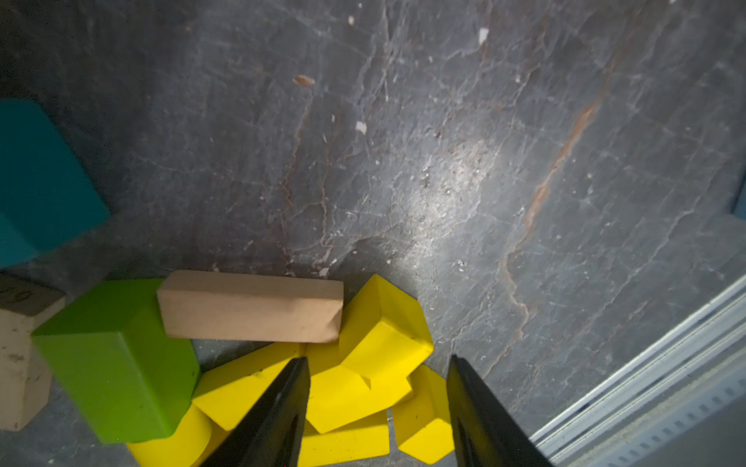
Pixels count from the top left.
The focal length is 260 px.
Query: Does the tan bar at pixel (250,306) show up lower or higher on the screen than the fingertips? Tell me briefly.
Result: The tan bar at pixel (250,306) is higher in the shot.
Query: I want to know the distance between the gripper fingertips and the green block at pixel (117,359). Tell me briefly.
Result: That's about 9.4 cm.
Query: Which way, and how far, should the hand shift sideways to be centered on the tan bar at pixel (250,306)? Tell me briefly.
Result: Something like 5.2 cm left.
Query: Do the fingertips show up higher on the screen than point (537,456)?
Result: Yes.
